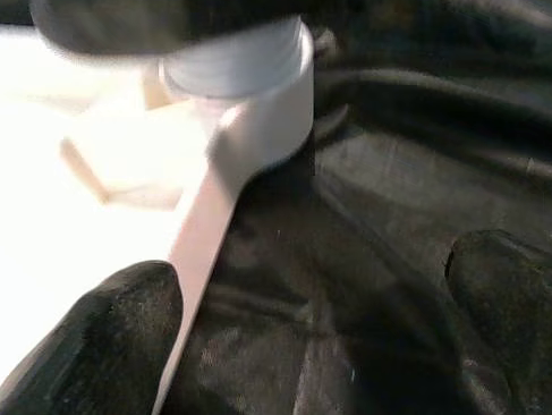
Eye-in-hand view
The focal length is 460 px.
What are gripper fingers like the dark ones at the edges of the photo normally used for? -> They are used for grasping and holding objects.
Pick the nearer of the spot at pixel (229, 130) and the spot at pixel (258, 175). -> Closer: the spot at pixel (229, 130)
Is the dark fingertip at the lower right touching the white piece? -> No, it is not.
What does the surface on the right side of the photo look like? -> It is a dark, wrinkled, slightly shiny sheet of material.
